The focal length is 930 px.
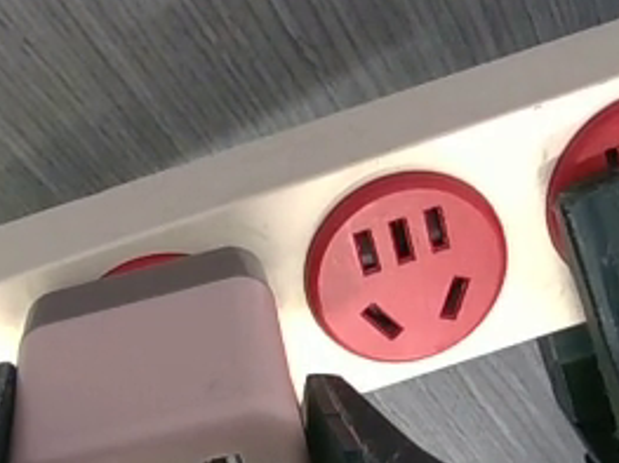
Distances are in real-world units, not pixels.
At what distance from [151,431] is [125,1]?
108 mm

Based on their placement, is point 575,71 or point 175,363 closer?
point 175,363

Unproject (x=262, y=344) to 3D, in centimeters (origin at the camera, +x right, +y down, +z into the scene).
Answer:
(-0.7, 1.6, 13.3)

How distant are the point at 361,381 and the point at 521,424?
165 millimetres

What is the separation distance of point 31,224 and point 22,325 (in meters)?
0.02

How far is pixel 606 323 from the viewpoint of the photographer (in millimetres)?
171

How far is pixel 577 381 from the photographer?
22.6cm

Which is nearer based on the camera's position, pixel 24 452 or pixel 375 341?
pixel 24 452

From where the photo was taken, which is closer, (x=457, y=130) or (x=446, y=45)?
(x=457, y=130)

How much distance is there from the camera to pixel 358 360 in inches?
7.03

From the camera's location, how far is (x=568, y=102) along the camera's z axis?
162mm

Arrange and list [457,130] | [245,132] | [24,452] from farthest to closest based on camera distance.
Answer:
[245,132], [457,130], [24,452]

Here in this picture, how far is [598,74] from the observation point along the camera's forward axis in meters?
0.16

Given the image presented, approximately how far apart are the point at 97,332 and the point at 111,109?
0.08 meters

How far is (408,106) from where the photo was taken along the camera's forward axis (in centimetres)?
17.0

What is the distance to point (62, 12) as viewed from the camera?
191mm

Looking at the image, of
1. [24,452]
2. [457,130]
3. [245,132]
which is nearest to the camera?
[24,452]

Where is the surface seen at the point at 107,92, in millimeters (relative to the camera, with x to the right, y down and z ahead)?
(-45, -31, 204)

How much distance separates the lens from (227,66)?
21.3 cm

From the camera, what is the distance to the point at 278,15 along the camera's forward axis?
0.21m

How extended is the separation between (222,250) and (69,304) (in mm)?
27

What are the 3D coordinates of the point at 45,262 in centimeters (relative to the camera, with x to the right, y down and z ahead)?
(-4.5, 0.5, 15.5)
